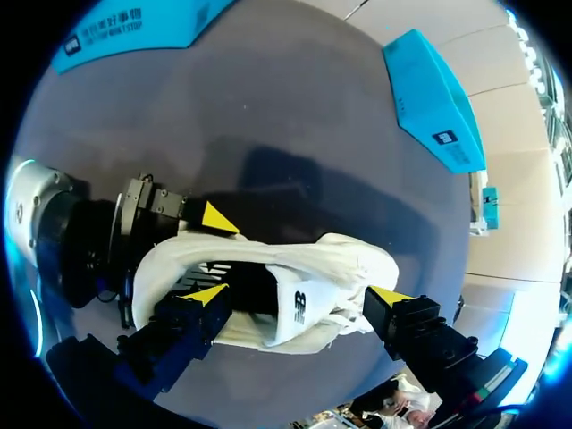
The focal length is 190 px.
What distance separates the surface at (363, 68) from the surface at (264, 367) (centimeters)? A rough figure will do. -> 56 centimeters
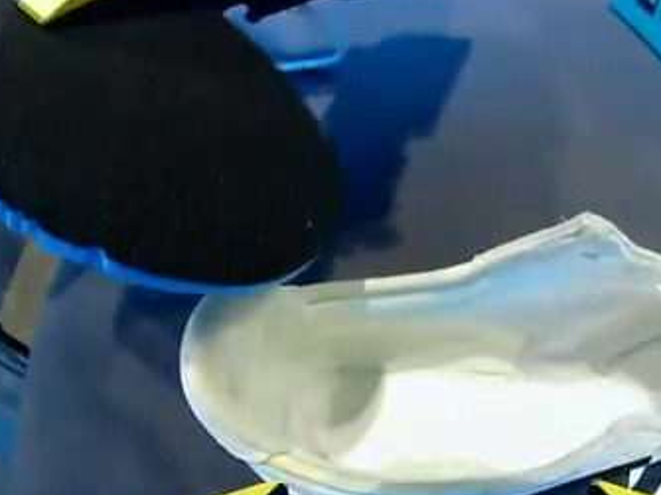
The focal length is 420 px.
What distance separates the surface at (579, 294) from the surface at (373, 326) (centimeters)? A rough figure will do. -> 7 centimeters
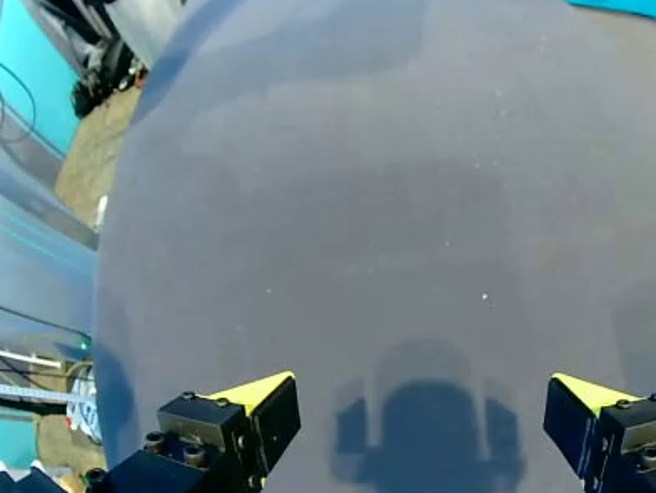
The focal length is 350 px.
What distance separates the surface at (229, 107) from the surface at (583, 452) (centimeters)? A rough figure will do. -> 42 centimeters
